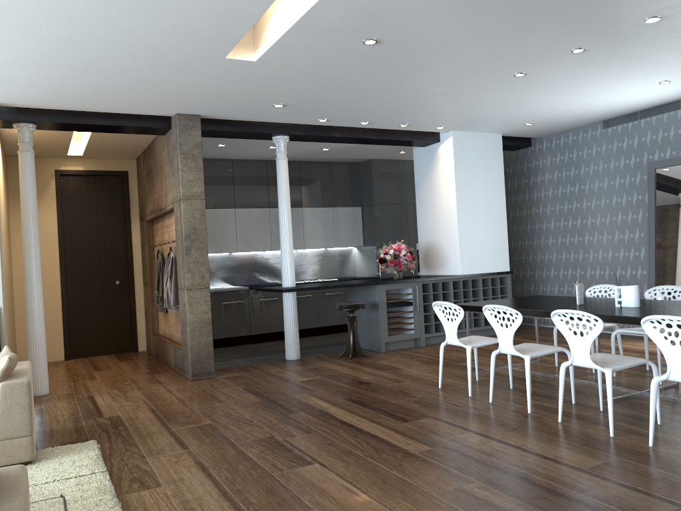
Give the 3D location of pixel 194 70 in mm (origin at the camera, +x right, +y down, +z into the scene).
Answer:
(-1288, -1628, 5203)

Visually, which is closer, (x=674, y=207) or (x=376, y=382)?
(x=376, y=382)

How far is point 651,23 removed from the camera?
4.70 m

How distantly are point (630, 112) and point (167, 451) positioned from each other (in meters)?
7.10

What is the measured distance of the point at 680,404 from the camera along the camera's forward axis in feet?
14.9

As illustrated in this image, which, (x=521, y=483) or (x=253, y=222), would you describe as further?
(x=253, y=222)

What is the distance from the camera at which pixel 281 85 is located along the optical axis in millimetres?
5784

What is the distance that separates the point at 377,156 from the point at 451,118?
2643mm

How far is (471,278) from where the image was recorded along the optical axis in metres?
8.53

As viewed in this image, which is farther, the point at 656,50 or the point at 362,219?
the point at 362,219

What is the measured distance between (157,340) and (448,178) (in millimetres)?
4738

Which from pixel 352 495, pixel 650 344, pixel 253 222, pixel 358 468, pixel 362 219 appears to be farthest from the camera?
pixel 362 219

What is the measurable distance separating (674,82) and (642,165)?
1.50 m

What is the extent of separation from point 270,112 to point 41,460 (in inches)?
170

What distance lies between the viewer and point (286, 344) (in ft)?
25.0

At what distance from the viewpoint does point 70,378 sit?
7152 mm

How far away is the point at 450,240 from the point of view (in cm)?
854

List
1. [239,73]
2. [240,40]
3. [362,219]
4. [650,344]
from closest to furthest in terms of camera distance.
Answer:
[240,40], [239,73], [650,344], [362,219]

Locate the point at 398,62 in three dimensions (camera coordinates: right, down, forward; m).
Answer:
(0.52, -1.73, 5.30)

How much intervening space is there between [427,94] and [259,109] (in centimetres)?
188

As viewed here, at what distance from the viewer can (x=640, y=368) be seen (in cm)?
592

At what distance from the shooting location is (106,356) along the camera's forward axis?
8.89 m

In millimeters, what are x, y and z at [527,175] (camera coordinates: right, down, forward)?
(3045, -1293, 9594)
